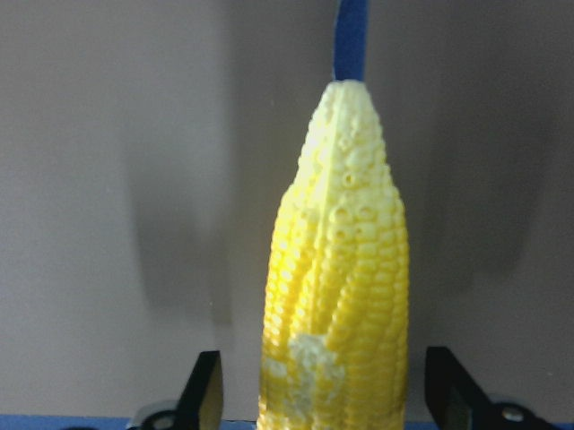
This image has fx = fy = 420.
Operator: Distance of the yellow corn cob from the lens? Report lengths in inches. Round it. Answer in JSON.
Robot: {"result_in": 5}
